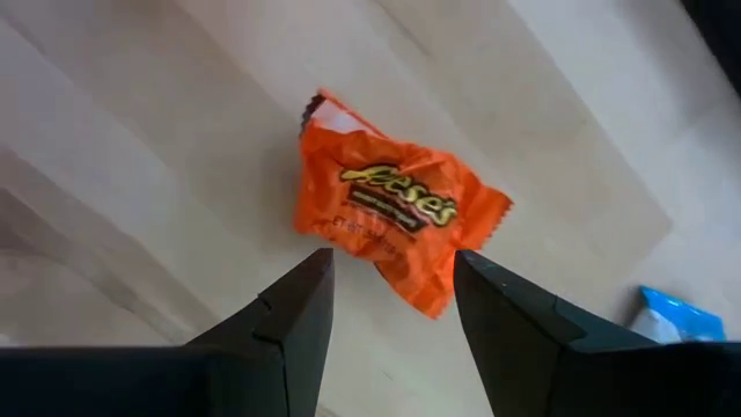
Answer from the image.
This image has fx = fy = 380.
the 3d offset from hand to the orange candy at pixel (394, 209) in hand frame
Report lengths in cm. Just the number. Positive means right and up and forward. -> -0.1, 0.9, 2.6
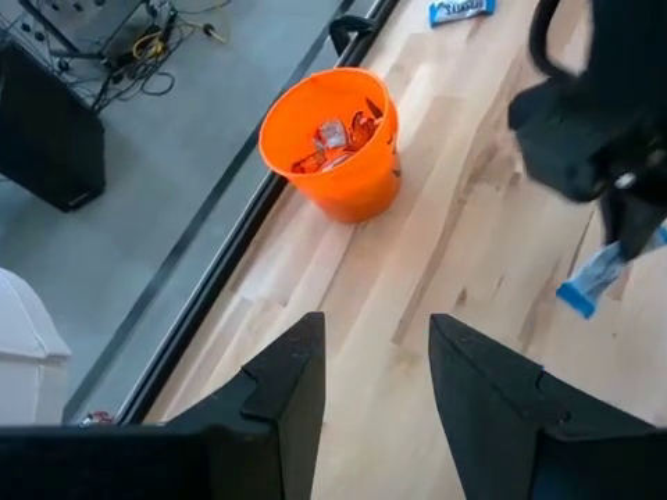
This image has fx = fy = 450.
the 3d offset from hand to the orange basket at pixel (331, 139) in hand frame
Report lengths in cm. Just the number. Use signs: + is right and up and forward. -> -1.9, 0.3, 42.6
